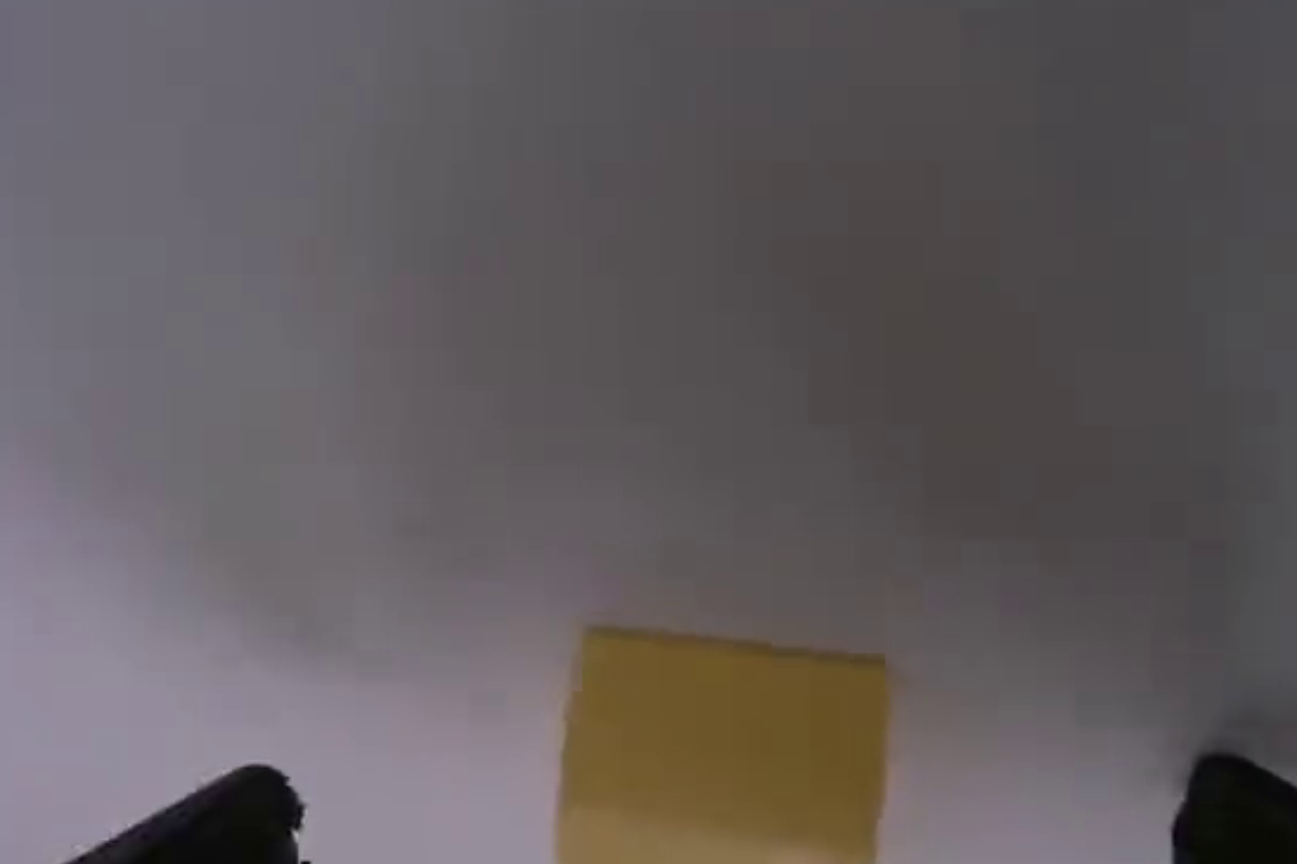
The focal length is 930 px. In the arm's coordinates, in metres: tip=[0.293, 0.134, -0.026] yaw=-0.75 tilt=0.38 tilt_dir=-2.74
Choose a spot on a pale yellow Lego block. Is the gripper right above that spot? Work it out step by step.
Pale yellow Lego block: at (723, 761)
Going straight down, the gripper lands at: (743, 815)
Error right in the picture ≈ -0.002 m
Error up in the picture ≈ 0.006 m
Picture right, in the arm's axes = (cos(yaw), sin(yaw)) = (cos(-0.75), sin(-0.75)) = (0.732, -0.682)
Picture up, in the arm's axes = (-sin(yaw), cos(yaw)) = (0.682, 0.732)
Move = error right · picture right + error up · picture up = -0.002 · (0.732, -0.682) + 0.006 · (0.682, 0.732) = (0.003, 0.006) m
Target = tip + move = (0.293, 0.134) + (0.003, 0.006) = (0.296, 0.140) m
Distance to move = √(0.003² + 0.006²) = 0.007 m
Lined up (within 0.02 m)? 0.007 < 0.02, so yes
